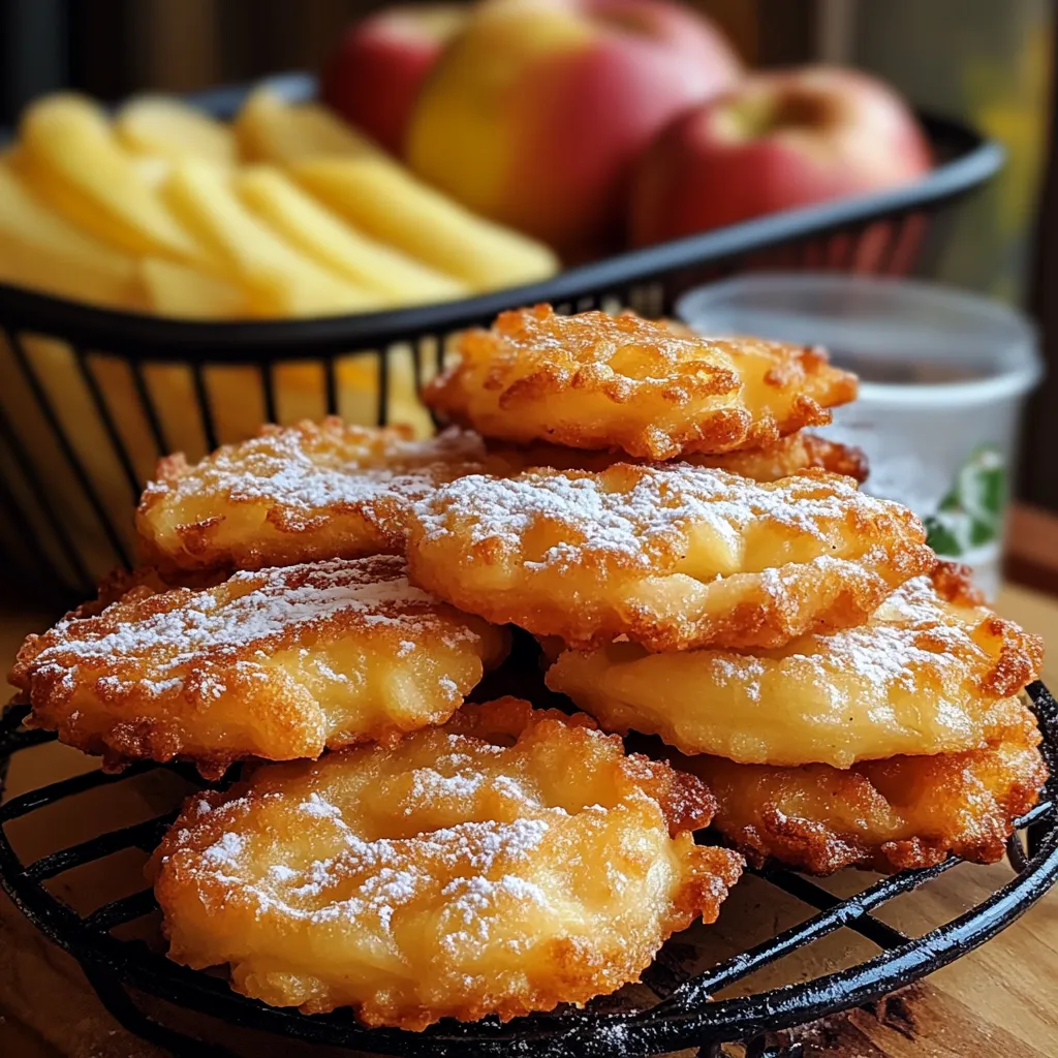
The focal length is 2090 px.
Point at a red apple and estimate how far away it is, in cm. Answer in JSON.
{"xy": [774, 151], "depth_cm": 53.6}
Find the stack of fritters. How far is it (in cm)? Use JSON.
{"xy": [625, 625], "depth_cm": 29.9}
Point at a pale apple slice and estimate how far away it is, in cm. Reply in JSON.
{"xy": [424, 221], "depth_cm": 50.4}
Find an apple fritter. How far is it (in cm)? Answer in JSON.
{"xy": [442, 872], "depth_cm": 29.2}
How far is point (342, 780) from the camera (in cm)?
30.8
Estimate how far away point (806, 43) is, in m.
0.68
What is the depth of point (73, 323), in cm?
41.5
